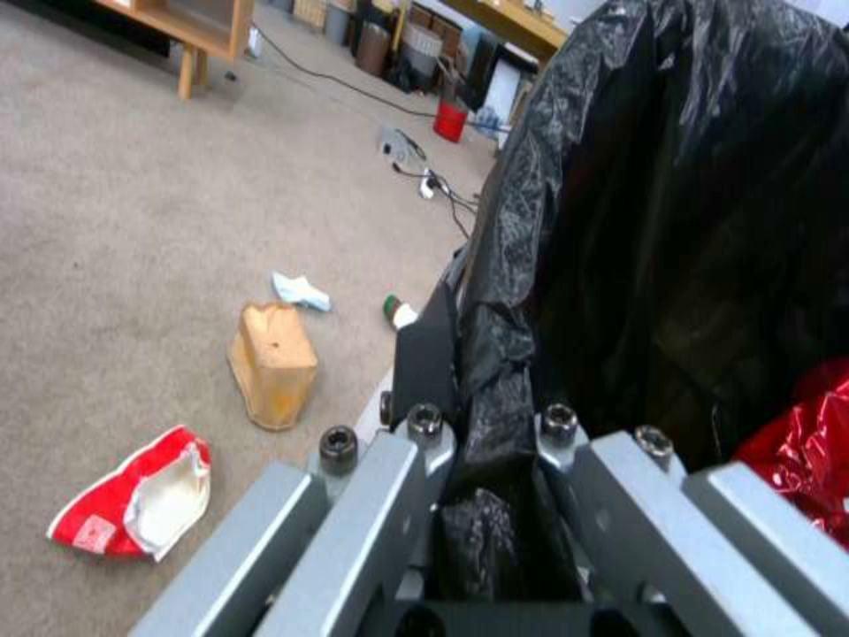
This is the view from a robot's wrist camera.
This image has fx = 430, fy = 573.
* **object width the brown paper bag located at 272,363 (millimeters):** 129
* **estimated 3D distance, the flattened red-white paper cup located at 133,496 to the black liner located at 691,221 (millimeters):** 532
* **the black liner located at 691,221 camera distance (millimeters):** 186
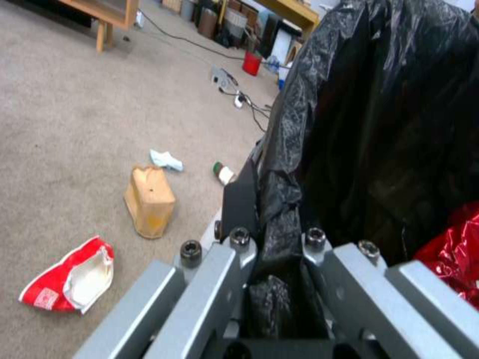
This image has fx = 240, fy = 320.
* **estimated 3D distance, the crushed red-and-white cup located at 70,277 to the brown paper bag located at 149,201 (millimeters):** 229
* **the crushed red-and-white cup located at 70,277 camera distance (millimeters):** 446
